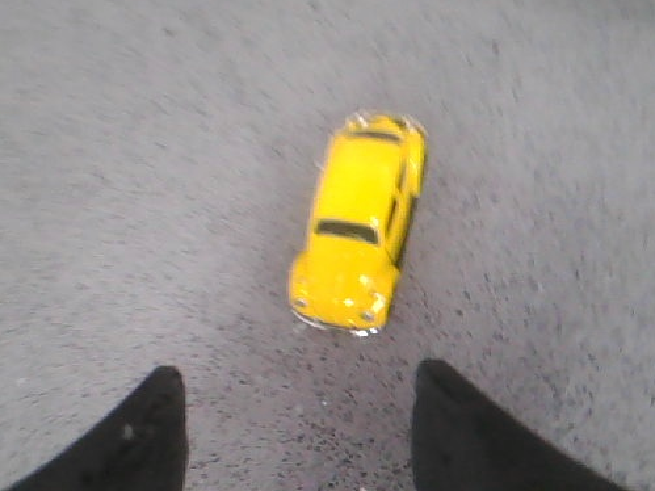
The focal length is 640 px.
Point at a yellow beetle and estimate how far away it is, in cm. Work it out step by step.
Location: (347, 269)
Edges: (329, 326), (392, 114)
Size in the image = √((392 - 329)² + (326 - 114)²) = 221 px
Real size ≈ 10.4 cm
Depth = focal length × real size / size in the image = 640 × 10.4 / 221 = 30.1 cm
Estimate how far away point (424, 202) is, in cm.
32.4
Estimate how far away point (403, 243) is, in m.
0.309
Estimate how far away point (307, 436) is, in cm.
29.4
